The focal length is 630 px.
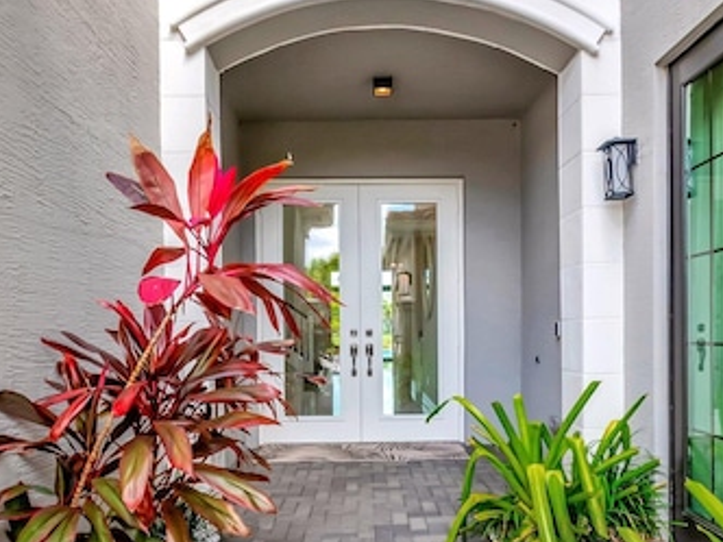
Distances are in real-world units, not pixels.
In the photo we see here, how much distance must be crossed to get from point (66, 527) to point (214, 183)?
3.49ft

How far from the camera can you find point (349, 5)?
363 centimetres

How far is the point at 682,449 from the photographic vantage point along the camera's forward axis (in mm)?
2803

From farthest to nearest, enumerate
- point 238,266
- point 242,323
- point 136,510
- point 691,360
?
point 242,323 → point 691,360 → point 238,266 → point 136,510

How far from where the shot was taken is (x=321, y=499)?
386cm

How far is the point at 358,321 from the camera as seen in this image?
5657 millimetres

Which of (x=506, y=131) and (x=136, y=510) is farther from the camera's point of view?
(x=506, y=131)

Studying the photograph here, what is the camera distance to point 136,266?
3.02 m

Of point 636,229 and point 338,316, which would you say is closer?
point 636,229

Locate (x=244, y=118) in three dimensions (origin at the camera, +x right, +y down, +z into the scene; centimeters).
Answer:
(-101, -132, 572)

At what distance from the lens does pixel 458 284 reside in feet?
18.7

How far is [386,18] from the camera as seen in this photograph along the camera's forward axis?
12.1 feet

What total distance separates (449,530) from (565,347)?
1.25 m

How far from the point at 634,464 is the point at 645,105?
179 centimetres

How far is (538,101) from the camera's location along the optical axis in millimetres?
5113

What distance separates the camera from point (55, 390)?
82.3 inches

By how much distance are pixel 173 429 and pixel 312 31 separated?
2.76 m

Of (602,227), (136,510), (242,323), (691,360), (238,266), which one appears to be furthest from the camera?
(242,323)

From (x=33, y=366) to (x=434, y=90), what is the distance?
3878 millimetres

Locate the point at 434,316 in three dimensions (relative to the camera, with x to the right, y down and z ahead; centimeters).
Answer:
(67, 43, 569)

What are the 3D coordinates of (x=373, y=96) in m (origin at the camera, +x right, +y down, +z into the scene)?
(0.11, -1.38, 5.22)

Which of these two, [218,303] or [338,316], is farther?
[338,316]

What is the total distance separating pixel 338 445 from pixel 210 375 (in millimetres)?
3694
